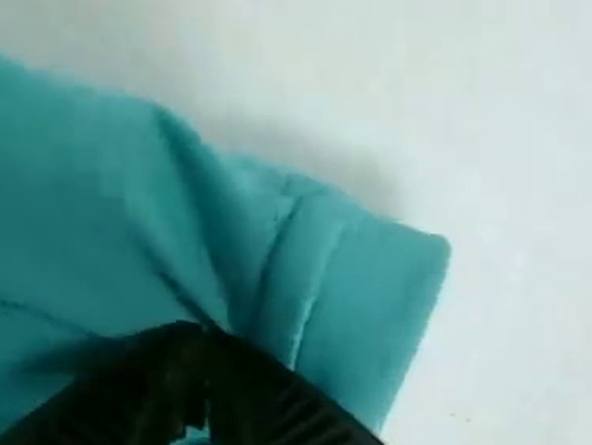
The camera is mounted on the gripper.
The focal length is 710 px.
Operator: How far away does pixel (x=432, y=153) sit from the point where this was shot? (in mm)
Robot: 130 mm.
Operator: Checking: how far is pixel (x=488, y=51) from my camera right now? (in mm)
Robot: 129 mm.
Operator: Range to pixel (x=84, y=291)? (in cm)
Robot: 11.6 cm.
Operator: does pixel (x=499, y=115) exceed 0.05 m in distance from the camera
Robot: Yep.
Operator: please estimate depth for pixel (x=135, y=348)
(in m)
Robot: 0.116 m.
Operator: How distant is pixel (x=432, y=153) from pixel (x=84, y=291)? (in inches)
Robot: 2.6 in.
